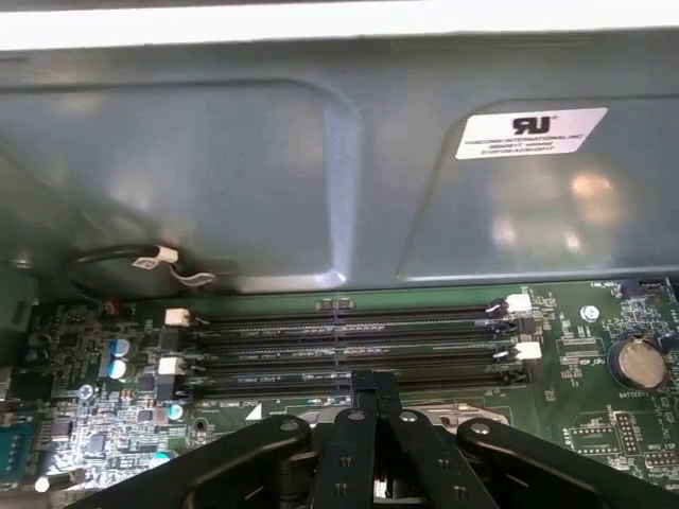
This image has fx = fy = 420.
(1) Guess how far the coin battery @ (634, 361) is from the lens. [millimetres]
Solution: 180
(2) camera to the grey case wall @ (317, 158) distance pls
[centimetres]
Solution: 10.7
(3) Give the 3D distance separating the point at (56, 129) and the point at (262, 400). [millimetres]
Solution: 129
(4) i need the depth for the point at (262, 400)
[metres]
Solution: 0.180
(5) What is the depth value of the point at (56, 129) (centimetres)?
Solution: 9.1
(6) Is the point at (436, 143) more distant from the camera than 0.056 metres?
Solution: Yes.
